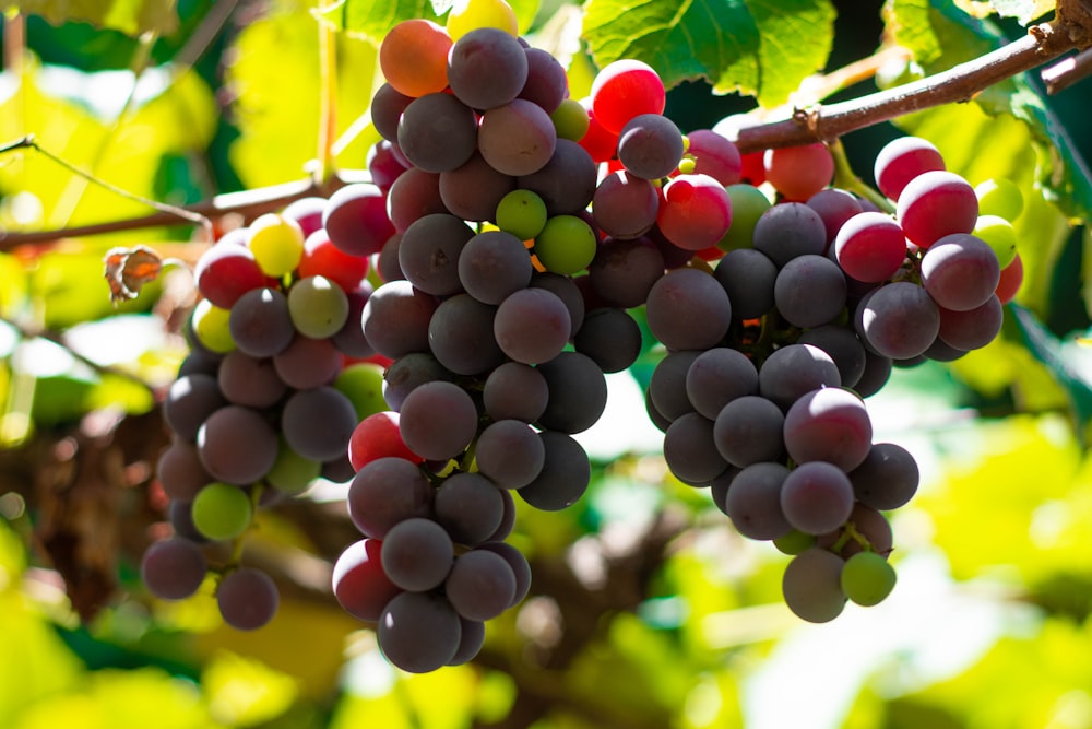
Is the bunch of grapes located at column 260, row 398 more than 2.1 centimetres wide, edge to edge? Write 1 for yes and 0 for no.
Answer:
1
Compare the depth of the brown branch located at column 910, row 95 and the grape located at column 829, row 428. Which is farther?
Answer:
The brown branch
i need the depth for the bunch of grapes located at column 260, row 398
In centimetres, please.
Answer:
35.5 centimetres
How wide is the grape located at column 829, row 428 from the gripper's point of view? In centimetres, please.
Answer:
1.6 centimetres
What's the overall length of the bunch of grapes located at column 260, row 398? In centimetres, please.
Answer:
9.9 centimetres
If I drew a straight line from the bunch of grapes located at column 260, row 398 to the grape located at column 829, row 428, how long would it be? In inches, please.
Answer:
5.5 inches
